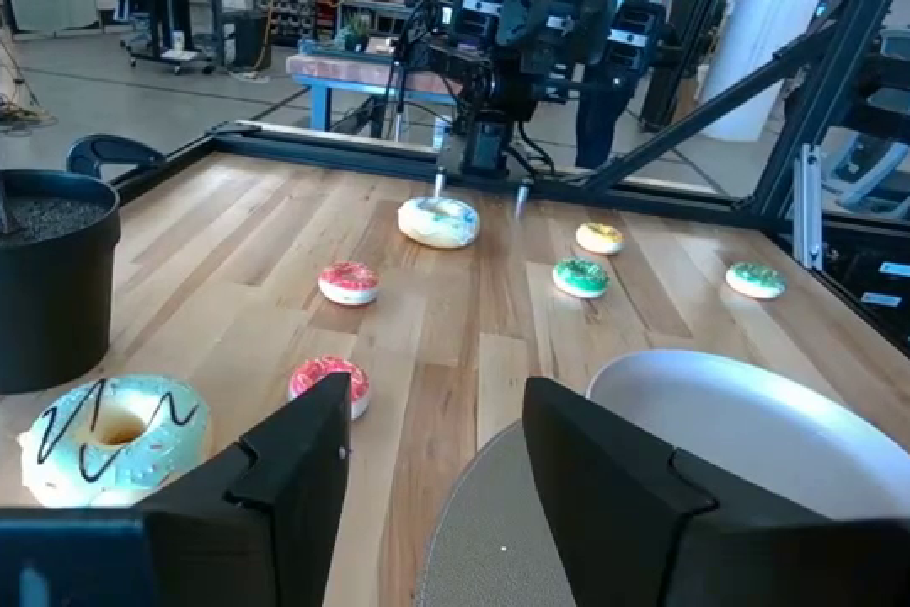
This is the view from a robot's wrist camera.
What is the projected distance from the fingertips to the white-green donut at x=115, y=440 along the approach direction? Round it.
In the pointing direction, the distance still to close between the jaws and the white-green donut at x=115, y=440 is 5in.
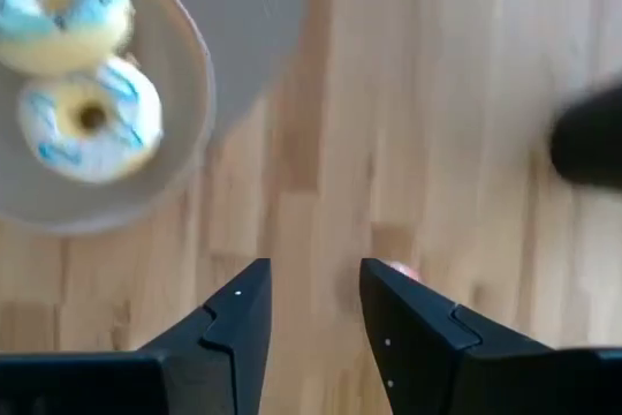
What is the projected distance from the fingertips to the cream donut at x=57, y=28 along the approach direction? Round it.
In the pointing direction, the distance still to close between the jaws and the cream donut at x=57, y=28 is 5in.
